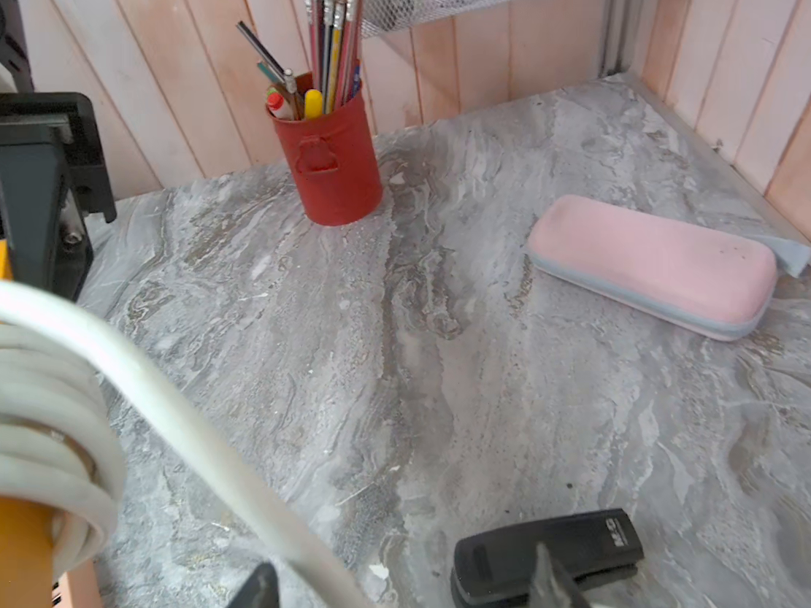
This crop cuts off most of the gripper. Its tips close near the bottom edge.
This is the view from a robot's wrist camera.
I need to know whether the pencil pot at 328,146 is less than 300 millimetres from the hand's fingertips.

No.

